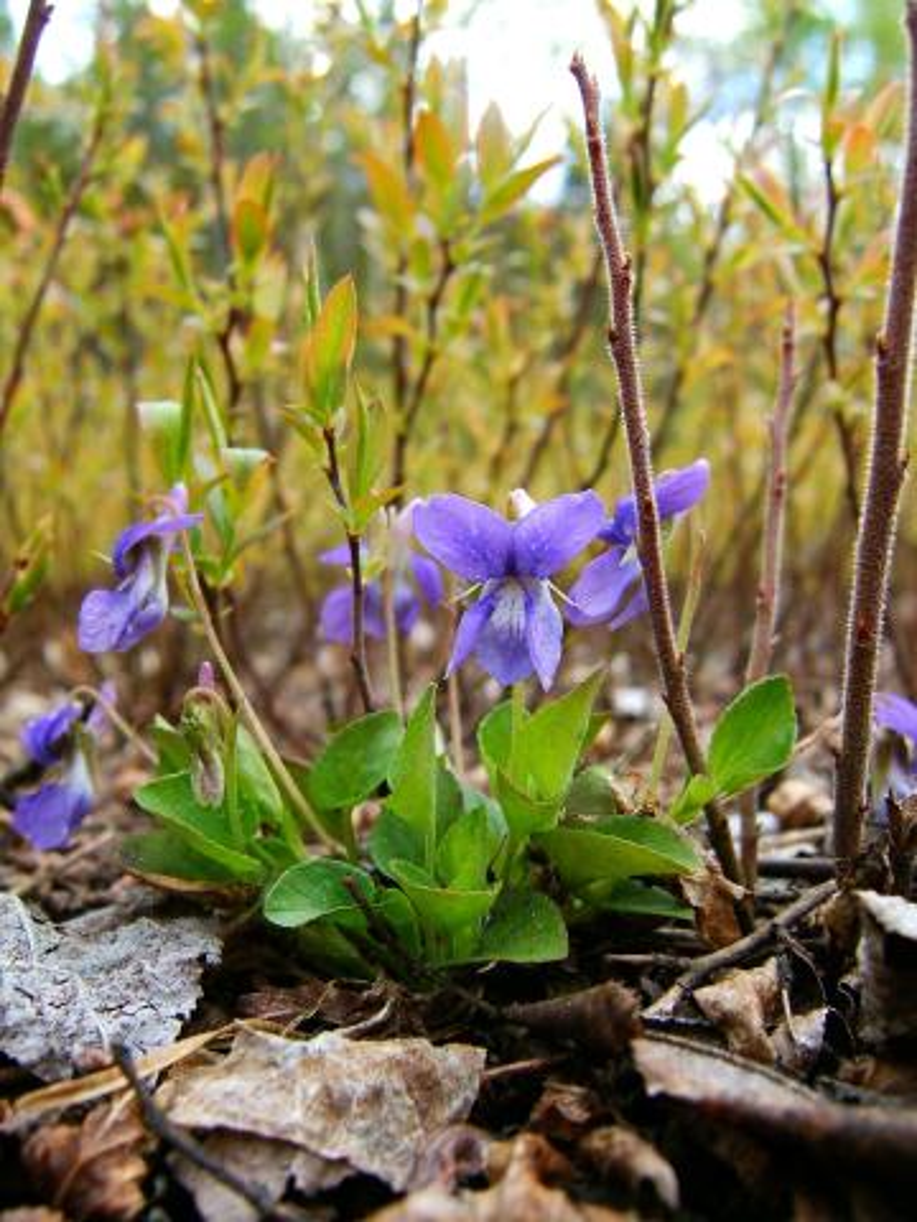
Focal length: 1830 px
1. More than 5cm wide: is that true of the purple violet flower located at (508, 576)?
No
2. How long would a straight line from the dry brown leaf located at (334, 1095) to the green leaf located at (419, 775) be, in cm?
Approx. 4.0cm
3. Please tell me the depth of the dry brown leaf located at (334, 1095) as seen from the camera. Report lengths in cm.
Approx. 19.5cm
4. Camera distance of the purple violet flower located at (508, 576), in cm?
Approx. 21.8cm
